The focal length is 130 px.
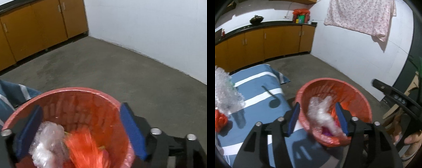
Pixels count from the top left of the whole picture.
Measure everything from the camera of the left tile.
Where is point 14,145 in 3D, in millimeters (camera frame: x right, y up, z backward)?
(-53, -41, -63)

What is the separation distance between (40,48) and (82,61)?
65.0cm

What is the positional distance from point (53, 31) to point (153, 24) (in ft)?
4.015

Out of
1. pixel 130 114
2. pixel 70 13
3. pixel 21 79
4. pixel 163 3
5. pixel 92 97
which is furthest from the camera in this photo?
pixel 70 13

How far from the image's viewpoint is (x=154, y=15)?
102.1 cm

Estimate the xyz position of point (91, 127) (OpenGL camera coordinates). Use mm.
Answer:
(-33, -130, -381)

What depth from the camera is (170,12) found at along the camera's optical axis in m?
0.883

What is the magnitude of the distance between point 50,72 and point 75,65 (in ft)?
0.892

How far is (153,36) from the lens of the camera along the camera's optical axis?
115.7cm

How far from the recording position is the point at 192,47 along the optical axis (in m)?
0.901

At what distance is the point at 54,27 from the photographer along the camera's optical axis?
60.68 inches

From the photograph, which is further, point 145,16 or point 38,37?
point 38,37

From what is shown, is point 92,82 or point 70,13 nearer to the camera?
point 92,82

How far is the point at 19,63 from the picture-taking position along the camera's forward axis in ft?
4.946

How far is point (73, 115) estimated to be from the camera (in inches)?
14.37

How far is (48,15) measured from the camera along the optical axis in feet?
4.603

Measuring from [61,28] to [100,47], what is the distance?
1.969ft
